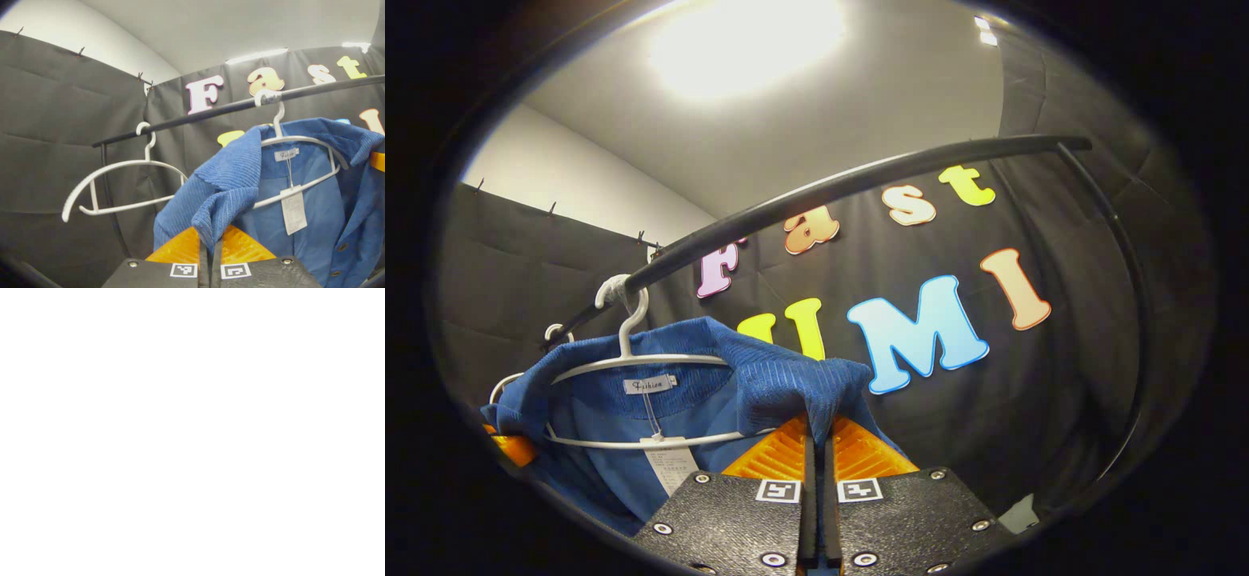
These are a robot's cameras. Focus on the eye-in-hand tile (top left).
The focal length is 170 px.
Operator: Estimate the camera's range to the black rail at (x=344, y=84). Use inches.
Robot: 7.9 inches.
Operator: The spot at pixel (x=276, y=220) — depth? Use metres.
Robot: 0.221 metres.
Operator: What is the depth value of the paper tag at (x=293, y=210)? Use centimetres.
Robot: 22.5 centimetres.
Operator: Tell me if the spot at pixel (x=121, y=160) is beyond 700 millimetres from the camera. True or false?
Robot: True.
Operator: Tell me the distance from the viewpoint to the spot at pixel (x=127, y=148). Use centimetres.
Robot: 106.8 centimetres.
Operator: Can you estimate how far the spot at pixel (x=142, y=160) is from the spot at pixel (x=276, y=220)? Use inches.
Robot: 11.2 inches.
